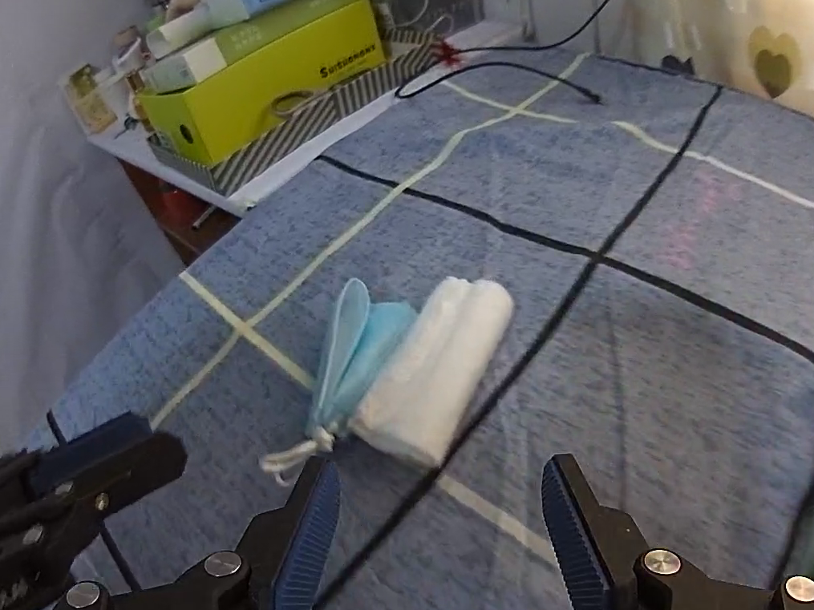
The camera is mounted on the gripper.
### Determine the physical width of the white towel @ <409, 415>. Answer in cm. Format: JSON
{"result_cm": 4.1}

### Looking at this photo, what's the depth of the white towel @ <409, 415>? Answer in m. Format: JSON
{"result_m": 0.219}

